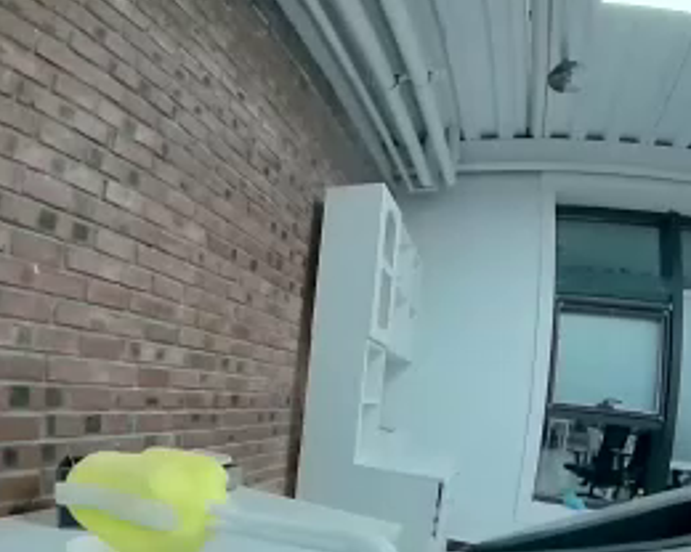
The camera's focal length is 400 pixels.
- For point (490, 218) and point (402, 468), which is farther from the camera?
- Point (490, 218).
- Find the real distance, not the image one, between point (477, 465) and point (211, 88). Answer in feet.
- 7.9 feet.
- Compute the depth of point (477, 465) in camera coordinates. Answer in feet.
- 7.6 feet.
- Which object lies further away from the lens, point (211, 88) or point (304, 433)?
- Point (304, 433).
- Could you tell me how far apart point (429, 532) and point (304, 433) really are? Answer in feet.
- 2.1 feet.
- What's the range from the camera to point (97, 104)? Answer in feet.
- 2.8 feet.
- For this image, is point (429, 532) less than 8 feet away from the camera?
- Yes.
